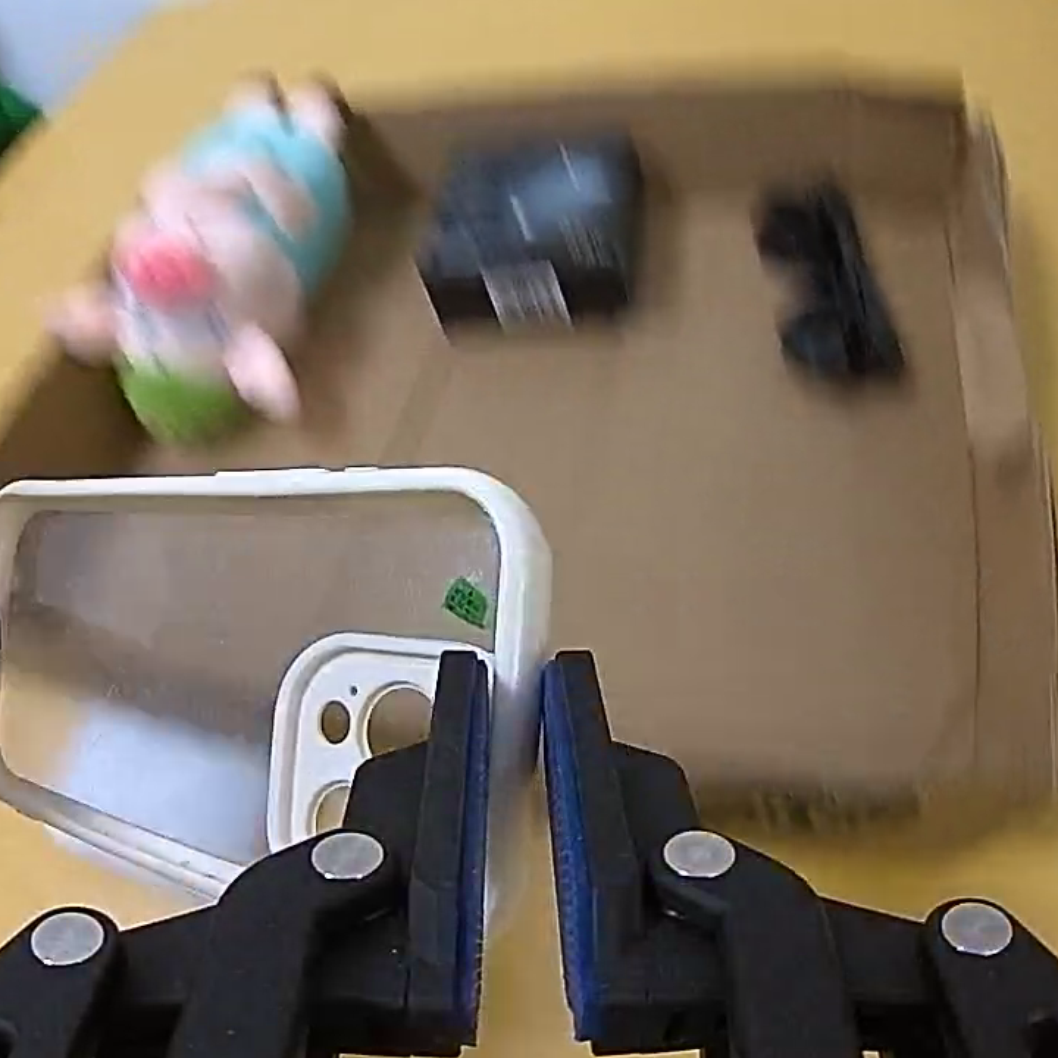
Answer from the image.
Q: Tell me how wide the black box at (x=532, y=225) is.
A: ~0.106 m.
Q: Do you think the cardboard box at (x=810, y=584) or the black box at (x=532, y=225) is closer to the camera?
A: The cardboard box.
